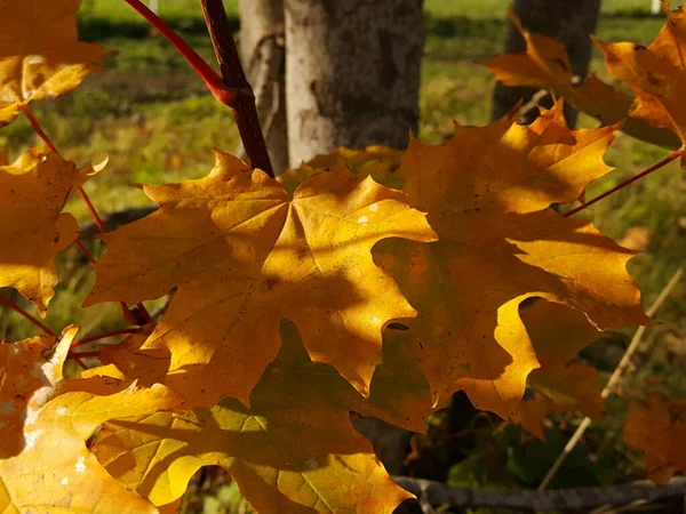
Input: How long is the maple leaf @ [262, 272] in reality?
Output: 12.9 cm
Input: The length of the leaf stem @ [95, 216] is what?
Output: 10.9 cm
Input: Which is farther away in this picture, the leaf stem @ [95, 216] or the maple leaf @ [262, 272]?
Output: the leaf stem
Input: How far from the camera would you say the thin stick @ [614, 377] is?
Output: 65.4 cm
